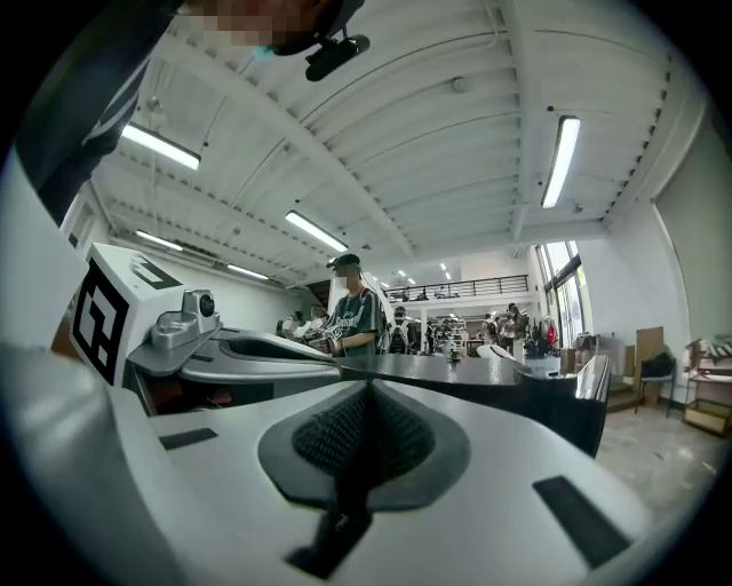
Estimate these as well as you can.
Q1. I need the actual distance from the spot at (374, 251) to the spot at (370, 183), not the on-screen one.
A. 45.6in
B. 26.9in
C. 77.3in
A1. C

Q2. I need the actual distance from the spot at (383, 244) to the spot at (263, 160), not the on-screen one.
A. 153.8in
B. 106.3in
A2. B

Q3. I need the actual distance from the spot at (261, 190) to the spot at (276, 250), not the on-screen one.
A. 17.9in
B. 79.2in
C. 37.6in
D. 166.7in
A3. B

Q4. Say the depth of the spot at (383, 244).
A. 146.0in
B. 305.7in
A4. A

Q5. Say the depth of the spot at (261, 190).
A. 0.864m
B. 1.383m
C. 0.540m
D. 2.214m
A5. D

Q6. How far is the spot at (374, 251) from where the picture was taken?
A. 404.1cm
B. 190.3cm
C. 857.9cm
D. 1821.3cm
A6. A

